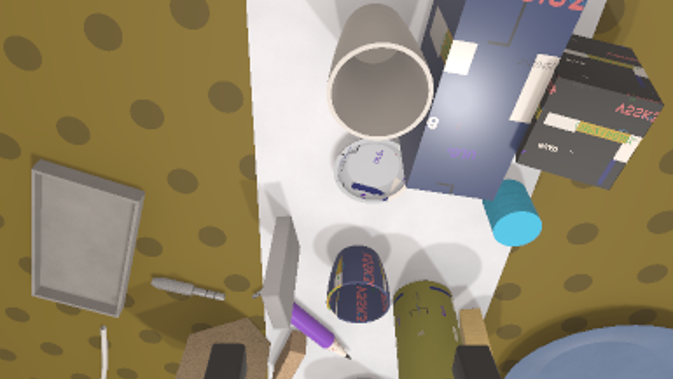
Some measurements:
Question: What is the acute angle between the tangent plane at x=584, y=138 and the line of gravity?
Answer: 74 deg

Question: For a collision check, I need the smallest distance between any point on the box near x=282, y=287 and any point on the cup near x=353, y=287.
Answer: 1.0 inches

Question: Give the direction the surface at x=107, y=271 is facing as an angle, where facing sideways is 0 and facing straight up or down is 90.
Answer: 90 deg

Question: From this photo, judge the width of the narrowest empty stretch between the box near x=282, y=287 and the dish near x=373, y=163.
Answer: 2.0 inches

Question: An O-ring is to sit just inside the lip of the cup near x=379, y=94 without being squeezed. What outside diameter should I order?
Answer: 1.8 inches

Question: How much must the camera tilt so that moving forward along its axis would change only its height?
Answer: 37 deg

